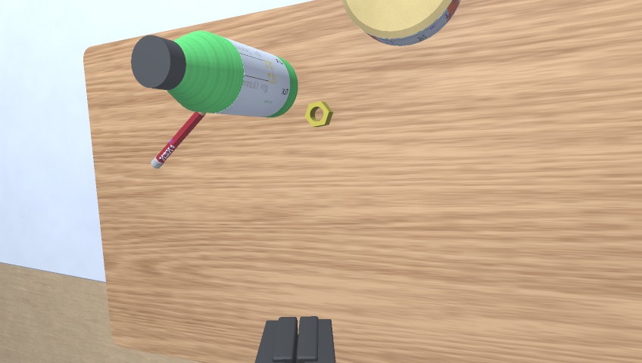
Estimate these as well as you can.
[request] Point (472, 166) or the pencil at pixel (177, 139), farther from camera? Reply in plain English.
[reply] The farther one is the pencil at pixel (177, 139).
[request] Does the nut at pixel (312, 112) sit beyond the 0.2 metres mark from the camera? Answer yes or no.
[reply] Yes
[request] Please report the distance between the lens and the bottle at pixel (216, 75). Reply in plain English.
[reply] It's 0.265 metres away.
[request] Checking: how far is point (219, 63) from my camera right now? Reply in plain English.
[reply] I'd estimate 0.265 metres.
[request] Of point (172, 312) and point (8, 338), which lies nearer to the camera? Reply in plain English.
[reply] It looks like point (172, 312) is nearer.
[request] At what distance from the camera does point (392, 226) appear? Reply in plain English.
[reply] Its depth is about 0.339 metres.
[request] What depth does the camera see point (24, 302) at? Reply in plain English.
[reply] Estimated at 2.084 metres.
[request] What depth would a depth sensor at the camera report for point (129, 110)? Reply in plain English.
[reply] Depth: 0.438 metres.
